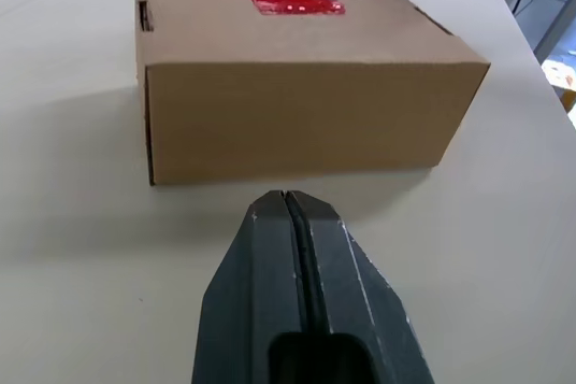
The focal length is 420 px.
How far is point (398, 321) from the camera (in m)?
0.061
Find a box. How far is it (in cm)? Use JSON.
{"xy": [365, 86], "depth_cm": 19.7}
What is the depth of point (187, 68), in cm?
17.4
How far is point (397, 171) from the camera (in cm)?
24.3
